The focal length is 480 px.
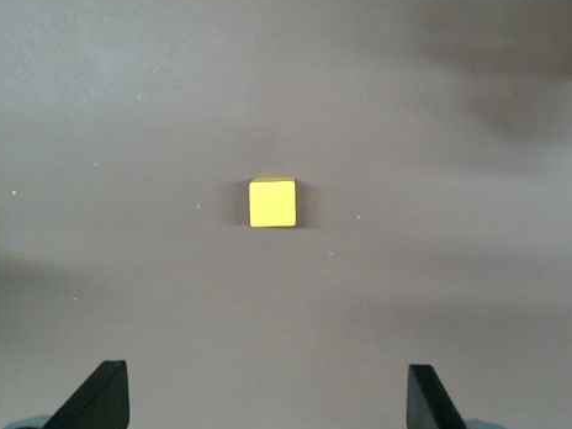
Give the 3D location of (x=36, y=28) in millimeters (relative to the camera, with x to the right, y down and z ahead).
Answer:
(-285, -212, 546)

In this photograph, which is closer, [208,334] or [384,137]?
[384,137]

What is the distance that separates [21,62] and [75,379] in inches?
15.48

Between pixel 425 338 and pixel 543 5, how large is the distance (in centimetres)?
41.7

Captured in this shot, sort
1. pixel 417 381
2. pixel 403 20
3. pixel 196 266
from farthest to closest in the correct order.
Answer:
1. pixel 196 266
2. pixel 403 20
3. pixel 417 381

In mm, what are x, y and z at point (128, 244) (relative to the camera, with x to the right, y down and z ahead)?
(-190, 36, 587)

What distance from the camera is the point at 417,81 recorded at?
54.2 cm

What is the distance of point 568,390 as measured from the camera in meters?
0.601

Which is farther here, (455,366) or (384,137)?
(455,366)

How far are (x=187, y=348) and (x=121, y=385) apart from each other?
48.0cm

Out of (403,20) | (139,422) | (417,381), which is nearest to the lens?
(417,381)

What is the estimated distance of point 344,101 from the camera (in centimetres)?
54.9

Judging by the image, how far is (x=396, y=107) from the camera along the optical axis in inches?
21.58

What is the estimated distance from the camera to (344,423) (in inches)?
24.37

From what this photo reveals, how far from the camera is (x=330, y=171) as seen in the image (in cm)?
56.4

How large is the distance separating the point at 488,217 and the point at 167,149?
393mm

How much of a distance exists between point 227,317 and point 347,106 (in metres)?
0.295

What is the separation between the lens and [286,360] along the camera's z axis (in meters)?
0.607

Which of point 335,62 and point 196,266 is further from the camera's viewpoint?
point 196,266

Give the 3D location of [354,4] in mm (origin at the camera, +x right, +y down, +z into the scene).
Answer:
(77, -238, 530)

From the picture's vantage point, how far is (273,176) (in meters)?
0.567

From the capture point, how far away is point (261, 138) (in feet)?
1.836

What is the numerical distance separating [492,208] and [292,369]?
1.040 feet
